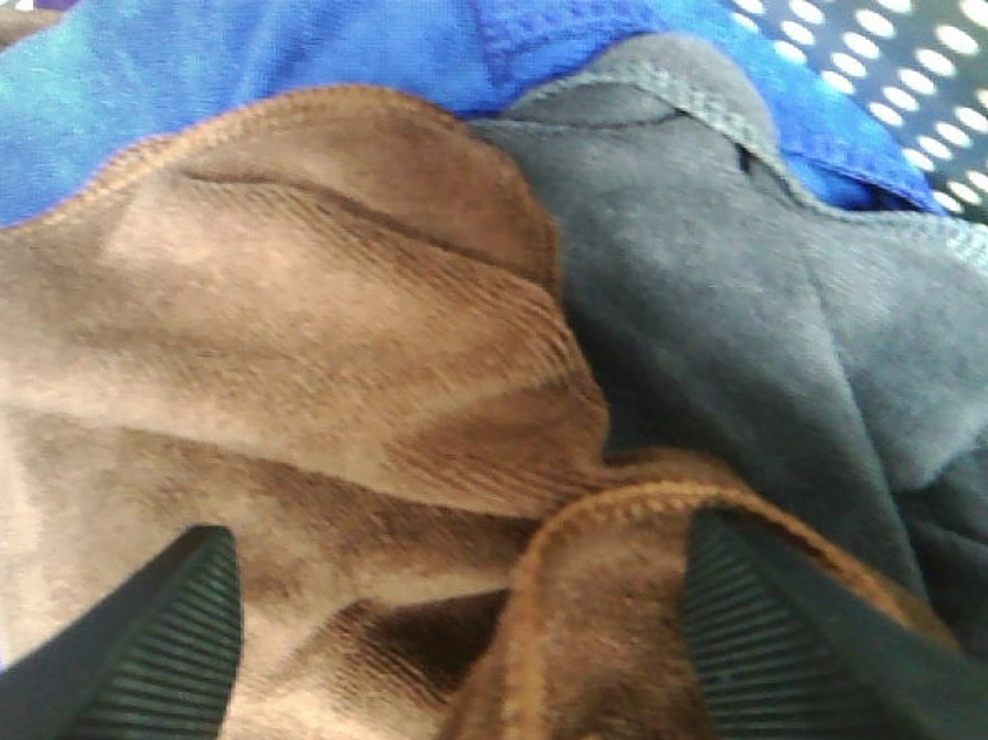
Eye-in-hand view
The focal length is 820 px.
Operator: If the jaws kept going straight ahead, would they pass within 3 centimeters of the dark grey towel at (756, 317)? Write 1 for yes and 0 for no.
Robot: 0
Operator: Determine the left-right offset of the blue towel at (176, 68) from the fingertips. Use a full sentence.
Robot: Laterally, the blue towel at (176, 68) lies away from the gripper tips by 5.9 centimeters left.
Operator: Which side of the fingers is the crumpled brown towel at (309, 332) on, and how far over? Use a full sentence.
Robot: The lateral shift required before the jaws line up with the crumpled brown towel at (309, 332) is 2.2 centimeters left.
Operator: How far forward along the gripper's axis does the crumpled brown towel at (309, 332) sit relative to the gripper's fingertips? Use a full sentence.
Robot: Moving straight along its axis, the tool tip reaches the level of the crumpled brown towel at (309, 332) after 1.9 centimeters.
Operator: how far forward along the gripper's pointing direction is the dark grey towel at (756, 317) relative to the finger tips
Use a full sentence.
Robot: To be level with the dark grey towel at (756, 317), the gripper must still advance 4.0 centimeters.
Operator: Along the gripper's pointing direction, would the blue towel at (176, 68) lie beyond a 6 centimeters advance? Write 1 for yes and 0 for no.
Robot: 1
